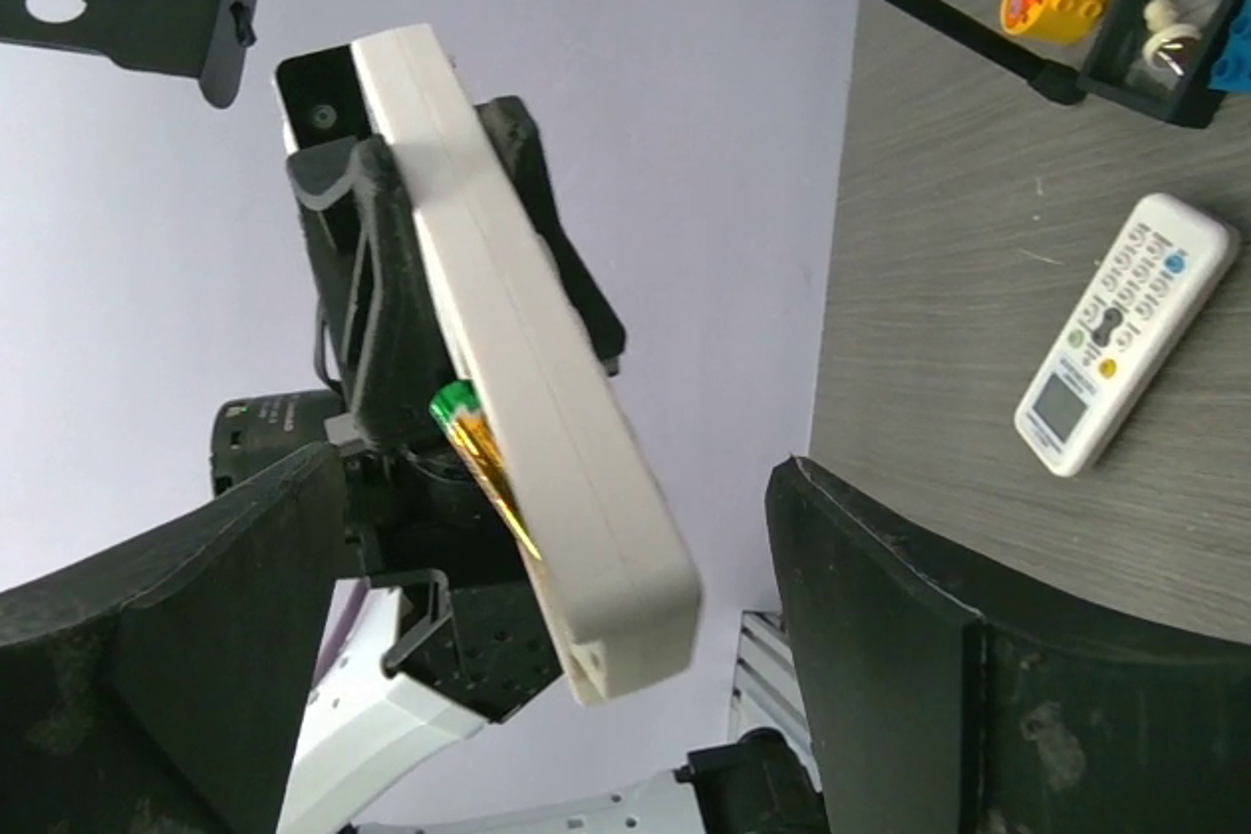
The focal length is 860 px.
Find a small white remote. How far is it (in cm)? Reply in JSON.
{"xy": [1166, 261], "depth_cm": 35.7}
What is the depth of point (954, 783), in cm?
7.9
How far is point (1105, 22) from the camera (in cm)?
40.8
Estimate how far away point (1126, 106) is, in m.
0.393
